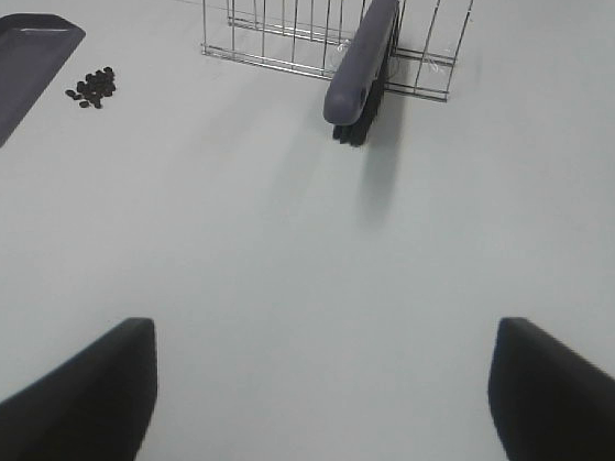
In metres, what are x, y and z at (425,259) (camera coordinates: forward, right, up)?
(0.467, 0.100, -0.024)

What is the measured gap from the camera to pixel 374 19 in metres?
0.53

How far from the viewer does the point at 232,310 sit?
42.5 cm

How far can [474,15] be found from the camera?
29.86 inches

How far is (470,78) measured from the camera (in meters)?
0.66

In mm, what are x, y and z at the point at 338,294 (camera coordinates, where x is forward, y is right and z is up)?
(440, 25, -51)

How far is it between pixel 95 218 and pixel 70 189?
0.145ft

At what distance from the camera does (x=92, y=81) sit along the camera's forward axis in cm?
60.6

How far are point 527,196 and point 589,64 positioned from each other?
0.28m

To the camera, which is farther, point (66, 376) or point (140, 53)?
point (140, 53)

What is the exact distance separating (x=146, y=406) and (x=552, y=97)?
2.106 feet

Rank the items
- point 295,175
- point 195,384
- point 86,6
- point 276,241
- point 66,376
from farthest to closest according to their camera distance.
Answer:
point 86,6
point 295,175
point 276,241
point 195,384
point 66,376

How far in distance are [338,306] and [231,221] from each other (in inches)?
4.91

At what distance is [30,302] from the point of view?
0.42 metres

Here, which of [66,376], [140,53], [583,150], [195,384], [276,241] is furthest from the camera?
[140,53]

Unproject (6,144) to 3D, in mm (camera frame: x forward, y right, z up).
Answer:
(534, -285, 82)

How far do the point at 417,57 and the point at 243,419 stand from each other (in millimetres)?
493

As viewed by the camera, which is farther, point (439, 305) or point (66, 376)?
point (439, 305)

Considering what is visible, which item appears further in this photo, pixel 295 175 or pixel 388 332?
pixel 295 175

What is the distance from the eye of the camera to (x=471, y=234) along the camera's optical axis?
0.49m

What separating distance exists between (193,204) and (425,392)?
254 millimetres

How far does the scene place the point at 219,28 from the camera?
69.9cm

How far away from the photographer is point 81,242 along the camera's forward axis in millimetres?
461
